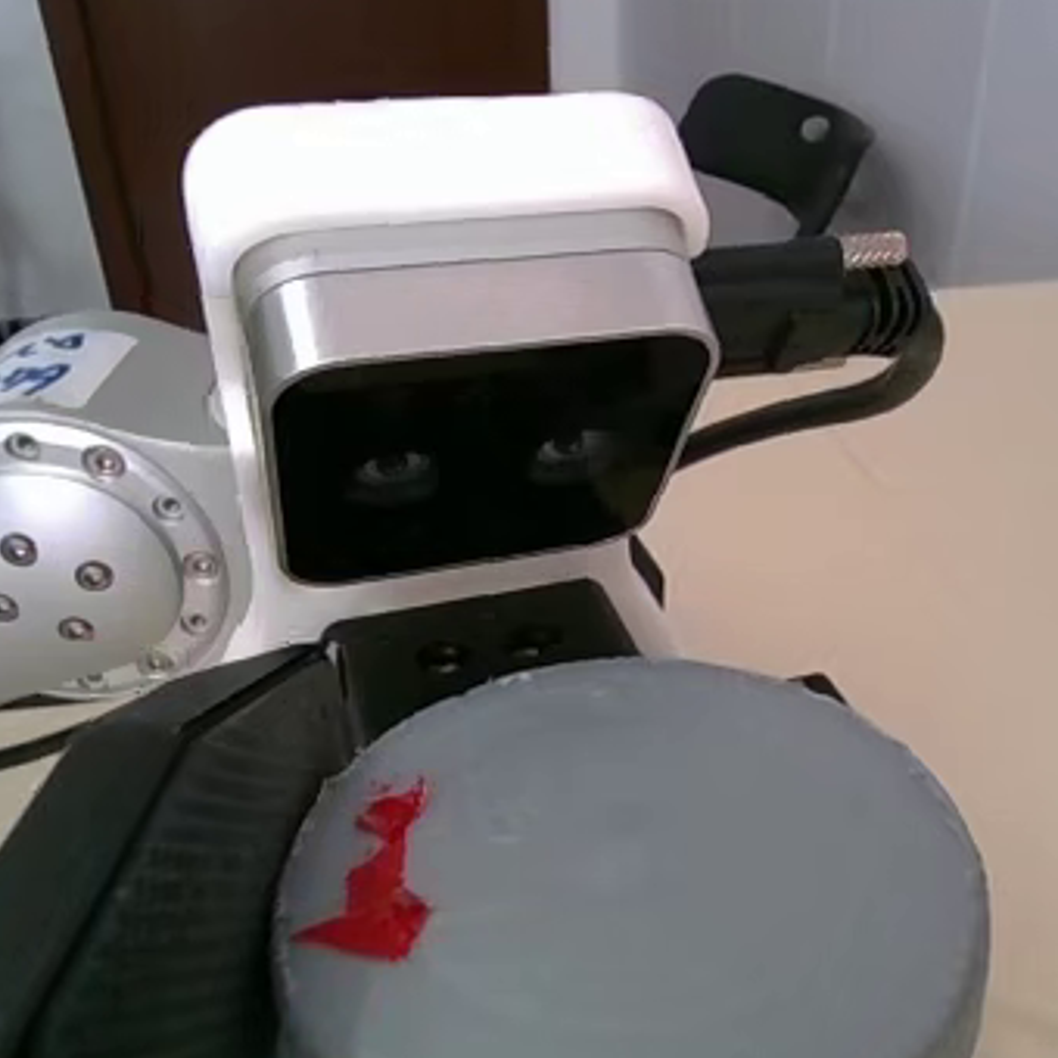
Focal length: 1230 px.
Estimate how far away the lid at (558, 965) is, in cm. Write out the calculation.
Real size ≈ 4.4 cm
Opposite edges: (281, 984), (989, 937)
Size in pixels = √((989 - 281)² + (984 - 937)²) = 710 px
Distance = focal length × real size / size in pixels = 1230 × 4.4 / 710 = 7.6 cm
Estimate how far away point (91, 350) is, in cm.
21.0
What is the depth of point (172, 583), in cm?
20.3
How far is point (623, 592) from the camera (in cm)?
15.9
